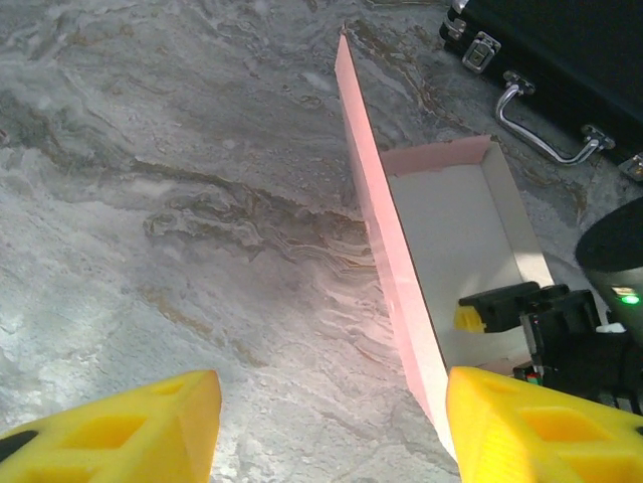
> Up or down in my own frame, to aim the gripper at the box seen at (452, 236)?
down
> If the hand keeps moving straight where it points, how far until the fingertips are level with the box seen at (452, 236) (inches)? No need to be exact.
11
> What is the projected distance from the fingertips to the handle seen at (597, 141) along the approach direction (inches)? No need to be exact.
13
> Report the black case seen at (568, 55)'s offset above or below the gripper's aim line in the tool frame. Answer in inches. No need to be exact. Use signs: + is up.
+3
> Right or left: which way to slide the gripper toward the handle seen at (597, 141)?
right
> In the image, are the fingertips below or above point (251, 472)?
above
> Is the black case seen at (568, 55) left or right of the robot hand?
right
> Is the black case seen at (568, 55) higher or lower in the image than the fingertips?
higher
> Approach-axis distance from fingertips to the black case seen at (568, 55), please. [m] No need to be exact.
0.34
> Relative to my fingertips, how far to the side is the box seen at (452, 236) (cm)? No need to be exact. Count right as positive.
+11
